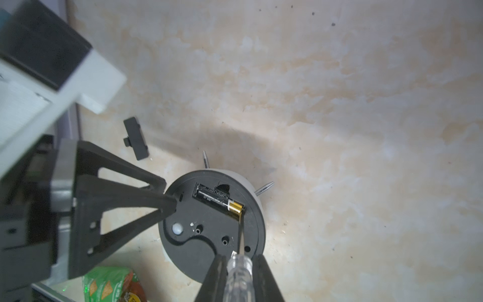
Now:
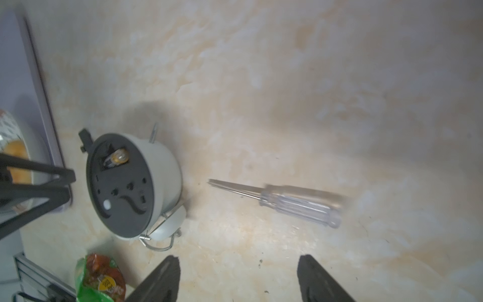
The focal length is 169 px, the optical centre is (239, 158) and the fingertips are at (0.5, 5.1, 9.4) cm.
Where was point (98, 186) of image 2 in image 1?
[177, 206]
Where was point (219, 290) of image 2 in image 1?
out of view
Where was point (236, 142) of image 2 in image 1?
[345, 199]
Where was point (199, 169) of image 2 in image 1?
[291, 211]
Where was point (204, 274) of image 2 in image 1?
out of view
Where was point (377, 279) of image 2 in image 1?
out of view
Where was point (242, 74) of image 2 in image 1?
[376, 140]
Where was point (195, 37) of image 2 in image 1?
[333, 80]
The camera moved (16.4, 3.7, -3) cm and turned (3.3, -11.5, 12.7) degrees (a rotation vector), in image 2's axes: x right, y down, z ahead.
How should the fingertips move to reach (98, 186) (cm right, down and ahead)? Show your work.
Match in image 1: (177, 206)
Lens distortion: small
With the camera's turn undone = (177, 206) rotated by (-3.3, 11.5, -12.7) degrees = (225, 223)
Parallax in x = 225 - 98 = 127 px
Pixels from centre = 225 - 239 = -14 px
Depth = (focal length · move right - pixels from centre · move ahead) / parallax = (169 · 16.4 - (-14) · (-3)) / 127 = (2771.6 - 42) / 127 = 2729.6 / 127 = 21.5 cm
Right of the camera ≈ -17.9 cm
Down from the camera ≈ 3.3 cm
From the fingertips = (right, down, depth) - fingertips = (-17.9, 3.3, 21.5) - (0.5, 5.1, 9.4) = (-18.4, -1.8, 12.1) cm
If I closed now, would that point be between the fingertips? no
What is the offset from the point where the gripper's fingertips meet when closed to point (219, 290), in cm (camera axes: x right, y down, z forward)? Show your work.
Match in image 1: out of view, so can't triangulate
Depth by eye ≈ 22.8 cm
Right of the camera ≈ -2.6 cm
Down from the camera ≈ 16.6 cm
From the fingertips = (right, down, depth) - fingertips = (-2.6, 16.6, 22.8) - (0.5, 5.1, 9.4) = (-3.1, 11.5, 13.4) cm
If I closed now, would that point be between the fingertips? no
